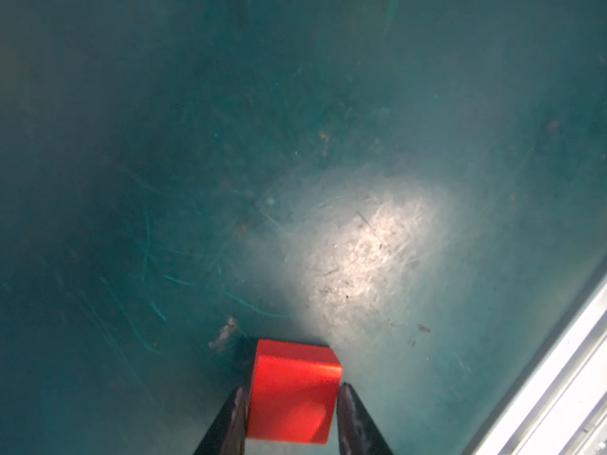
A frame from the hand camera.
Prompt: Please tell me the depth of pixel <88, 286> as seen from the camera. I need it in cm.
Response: Roughly 8.5 cm.

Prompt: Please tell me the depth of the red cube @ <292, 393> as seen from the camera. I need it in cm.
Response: Roughly 8.5 cm.

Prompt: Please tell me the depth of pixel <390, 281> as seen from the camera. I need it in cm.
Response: Roughly 10.4 cm.

